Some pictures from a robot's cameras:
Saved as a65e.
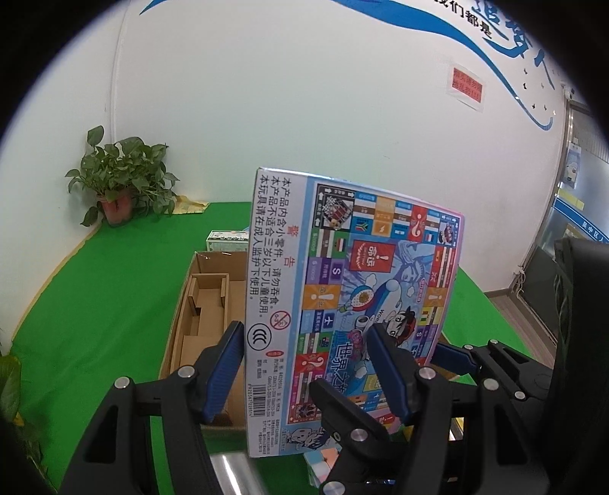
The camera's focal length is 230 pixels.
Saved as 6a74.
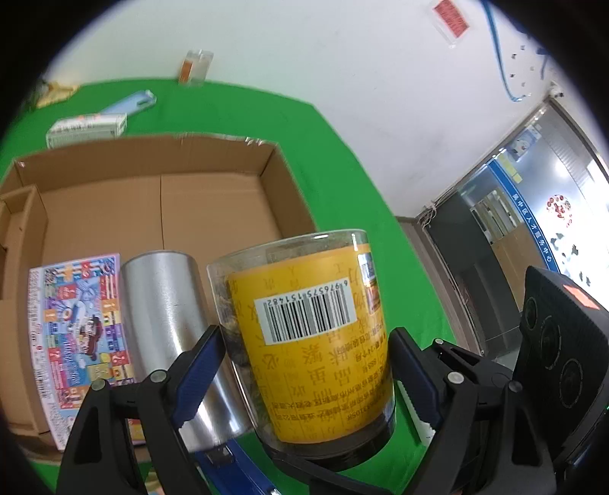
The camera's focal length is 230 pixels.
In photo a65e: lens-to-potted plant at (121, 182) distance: 57.7 centimeters.
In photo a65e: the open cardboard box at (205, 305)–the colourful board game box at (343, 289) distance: 34.2 centimeters.
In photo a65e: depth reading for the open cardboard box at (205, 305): 39.1 centimeters.
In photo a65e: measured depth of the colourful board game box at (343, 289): 12.3 centimeters.
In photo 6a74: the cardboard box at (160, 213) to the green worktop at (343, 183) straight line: 39.6 centimeters.
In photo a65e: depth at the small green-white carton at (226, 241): 60.0 centimeters.
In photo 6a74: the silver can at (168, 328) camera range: 13.2 centimeters.
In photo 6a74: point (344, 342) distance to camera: 8.3 centimeters.
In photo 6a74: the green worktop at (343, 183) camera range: 51.4 centimeters.
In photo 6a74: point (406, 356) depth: 8.9 centimeters.
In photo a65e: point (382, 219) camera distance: 12.2 centimeters.
